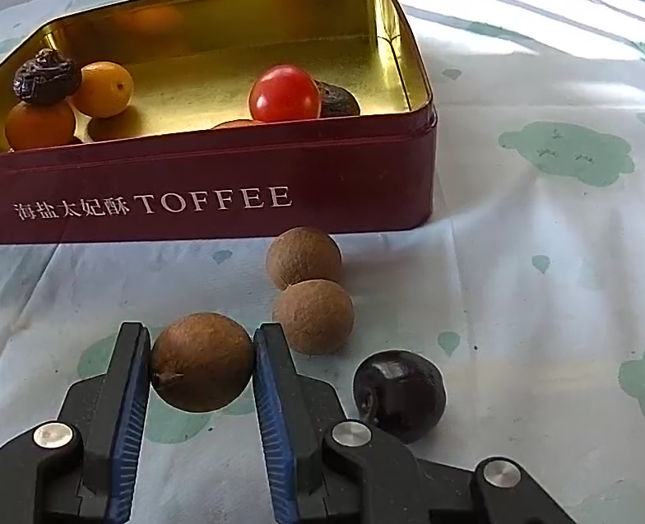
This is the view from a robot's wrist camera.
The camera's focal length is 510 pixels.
For my depth test, please say which of the surface at <319, 467> and the surface at <599, 132> is the farther object.
a: the surface at <599, 132>
b: the surface at <319, 467>
=> a: the surface at <599, 132>
For my depth test, please say which of the surface at <299, 75> and the surface at <71, 382> is the farther object.
a: the surface at <299, 75>
b: the surface at <71, 382>
=> a: the surface at <299, 75>
For my depth test, please say which of the surface at <132, 407> and the surface at <197, 249> is the farther object.
a: the surface at <132, 407>
b: the surface at <197, 249>
=> b: the surface at <197, 249>
